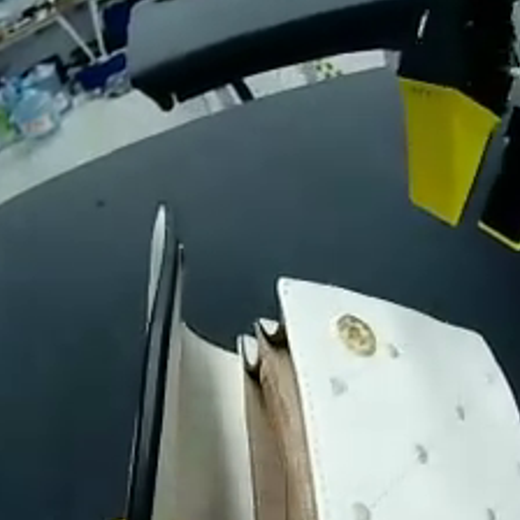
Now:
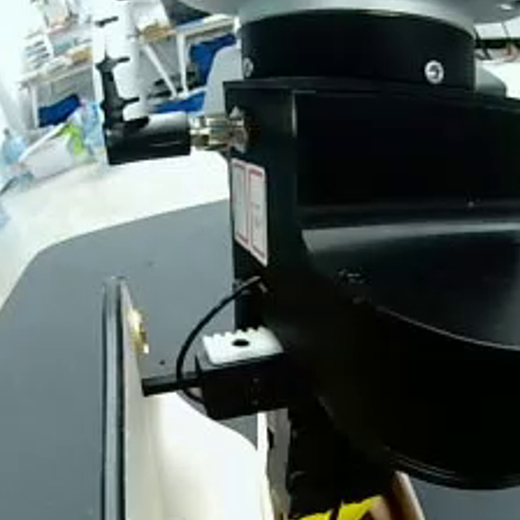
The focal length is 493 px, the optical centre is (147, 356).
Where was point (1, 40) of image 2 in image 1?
out of view
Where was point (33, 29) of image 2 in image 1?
out of view
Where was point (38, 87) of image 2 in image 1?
out of view
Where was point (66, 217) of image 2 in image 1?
[2, 197]
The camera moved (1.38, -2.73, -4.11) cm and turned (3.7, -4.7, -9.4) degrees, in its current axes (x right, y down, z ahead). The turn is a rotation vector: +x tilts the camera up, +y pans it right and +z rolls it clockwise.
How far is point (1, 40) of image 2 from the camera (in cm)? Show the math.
In image 1: out of view, so can't triangulate
Depth ≈ 396.9 cm
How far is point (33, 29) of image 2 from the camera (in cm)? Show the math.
In image 1: out of view, so can't triangulate
Depth ≈ 405.0 cm
